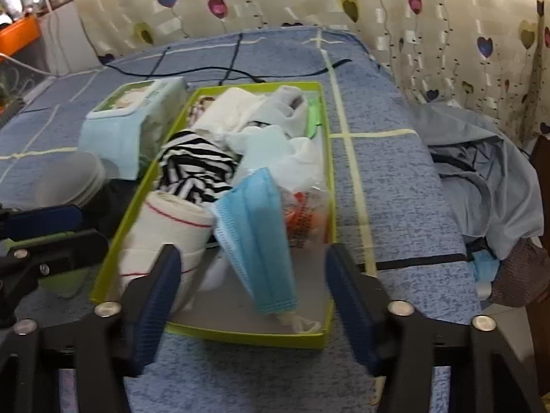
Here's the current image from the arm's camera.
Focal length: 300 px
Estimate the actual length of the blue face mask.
Probably 0.080 m.
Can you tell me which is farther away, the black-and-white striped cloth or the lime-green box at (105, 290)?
The farther one is the black-and-white striped cloth.
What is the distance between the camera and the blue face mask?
0.169 m from the camera.
